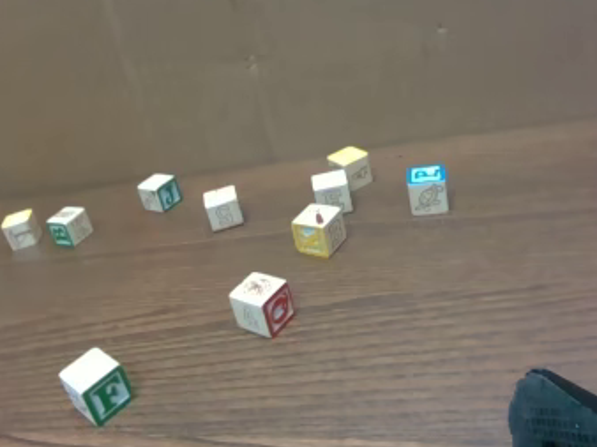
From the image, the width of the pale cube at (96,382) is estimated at 3.7 cm.
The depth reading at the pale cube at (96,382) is 34.8 cm.
